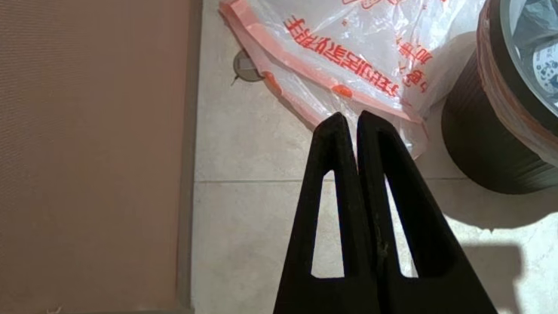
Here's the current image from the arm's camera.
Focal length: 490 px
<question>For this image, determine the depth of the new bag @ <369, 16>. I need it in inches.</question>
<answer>28.5 inches</answer>
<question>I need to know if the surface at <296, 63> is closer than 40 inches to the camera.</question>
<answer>yes</answer>
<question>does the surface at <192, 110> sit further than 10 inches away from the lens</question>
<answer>yes</answer>
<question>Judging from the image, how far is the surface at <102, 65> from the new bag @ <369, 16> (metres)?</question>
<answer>0.446 metres</answer>
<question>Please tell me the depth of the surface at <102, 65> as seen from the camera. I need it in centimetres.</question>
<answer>40.0 centimetres</answer>
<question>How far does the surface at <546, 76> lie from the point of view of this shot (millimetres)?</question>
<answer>468 millimetres</answer>
